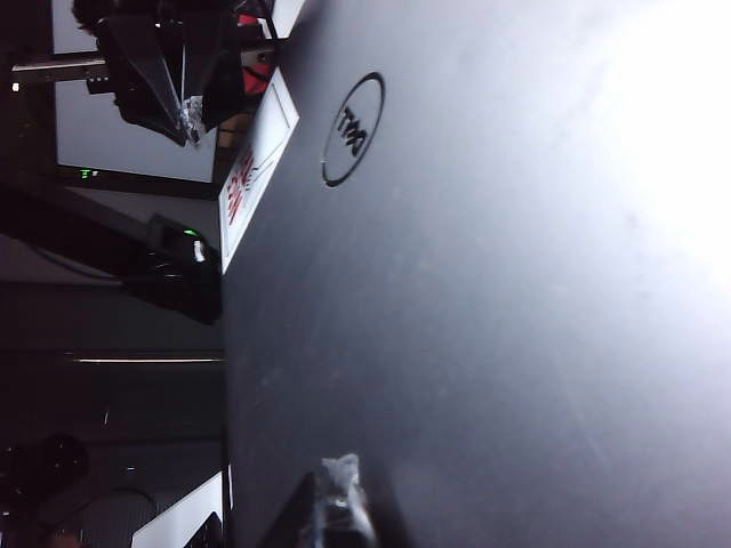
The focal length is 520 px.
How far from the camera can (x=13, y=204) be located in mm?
435

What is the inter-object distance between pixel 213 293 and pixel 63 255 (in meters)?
0.132

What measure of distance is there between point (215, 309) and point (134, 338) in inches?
100.26

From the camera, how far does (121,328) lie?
2.776 meters

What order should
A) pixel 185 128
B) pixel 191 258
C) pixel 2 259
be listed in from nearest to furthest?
1. pixel 185 128
2. pixel 191 258
3. pixel 2 259

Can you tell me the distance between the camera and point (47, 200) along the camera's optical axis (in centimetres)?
44.3

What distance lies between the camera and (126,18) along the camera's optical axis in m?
0.272

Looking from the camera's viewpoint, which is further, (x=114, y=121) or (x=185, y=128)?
(x=114, y=121)

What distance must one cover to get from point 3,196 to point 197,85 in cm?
27.5

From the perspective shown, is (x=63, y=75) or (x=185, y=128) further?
(x=63, y=75)

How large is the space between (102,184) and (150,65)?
302.7cm

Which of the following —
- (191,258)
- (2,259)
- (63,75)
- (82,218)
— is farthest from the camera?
(2,259)

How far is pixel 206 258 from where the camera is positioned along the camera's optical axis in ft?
1.694

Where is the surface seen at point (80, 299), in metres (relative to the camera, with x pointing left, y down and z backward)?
(1.531, 0.143, -2.743)

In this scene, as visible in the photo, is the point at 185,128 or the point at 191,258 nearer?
the point at 185,128

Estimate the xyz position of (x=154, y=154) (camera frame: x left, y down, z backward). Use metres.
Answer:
(1.123, -0.609, -2.698)

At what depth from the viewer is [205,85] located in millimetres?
267

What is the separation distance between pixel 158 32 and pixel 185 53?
2.3 centimetres

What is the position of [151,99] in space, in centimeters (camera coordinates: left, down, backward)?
(12.1, -9.5, -28.7)

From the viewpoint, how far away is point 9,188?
42.9 centimetres

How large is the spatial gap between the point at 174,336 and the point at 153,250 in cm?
256.0

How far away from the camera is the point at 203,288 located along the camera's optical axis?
0.507m

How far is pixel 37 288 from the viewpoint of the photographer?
2.689m
